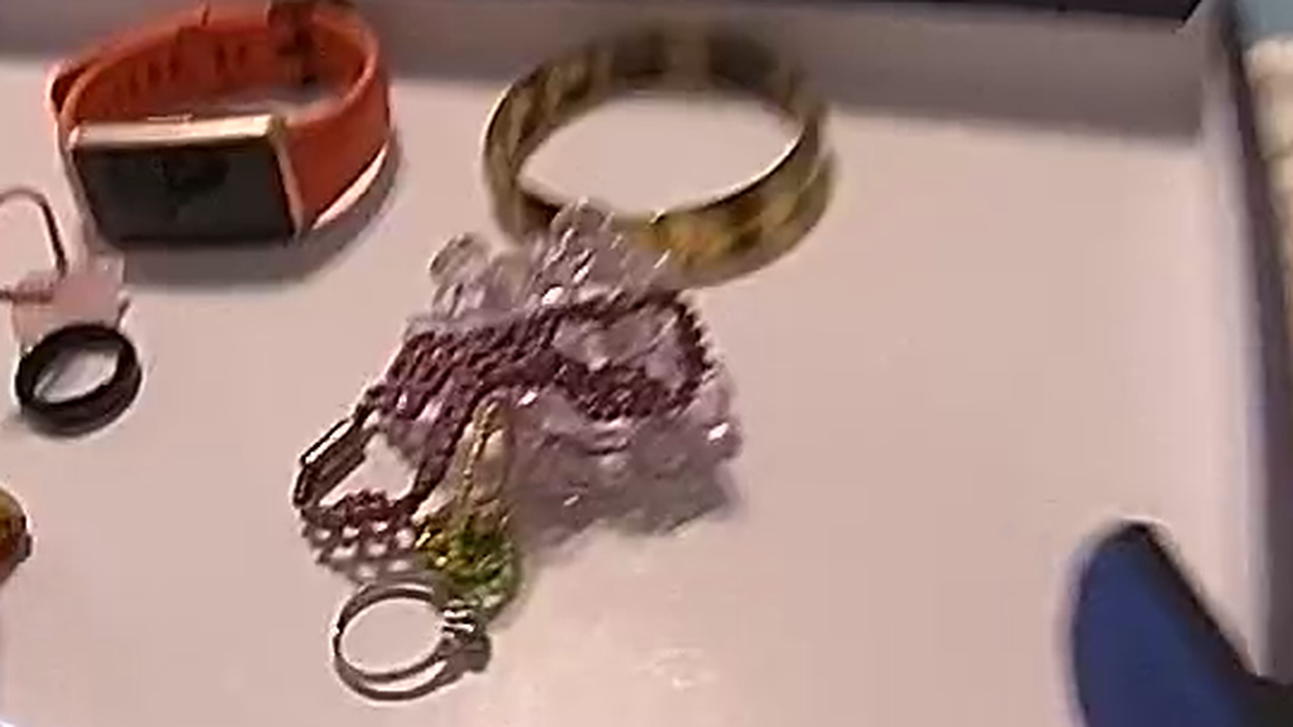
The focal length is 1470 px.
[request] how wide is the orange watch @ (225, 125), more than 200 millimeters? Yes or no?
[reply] no
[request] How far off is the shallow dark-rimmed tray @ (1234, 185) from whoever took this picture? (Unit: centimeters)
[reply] Its depth is about 22.0 centimeters.
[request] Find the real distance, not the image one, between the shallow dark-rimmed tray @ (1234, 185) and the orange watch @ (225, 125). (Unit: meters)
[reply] Straight line: 0.173 meters.
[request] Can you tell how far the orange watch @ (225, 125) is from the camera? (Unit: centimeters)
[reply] It's about 25.7 centimeters away.
